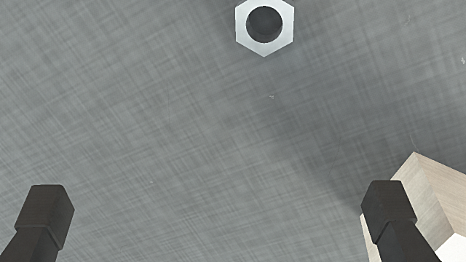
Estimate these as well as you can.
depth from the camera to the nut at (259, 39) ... 13 cm.
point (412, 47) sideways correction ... Right by 7 cm.
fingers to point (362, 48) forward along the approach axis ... 4 cm.
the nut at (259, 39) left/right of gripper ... Right.
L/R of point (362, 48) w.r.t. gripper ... Right.
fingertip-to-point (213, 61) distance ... 5 cm.
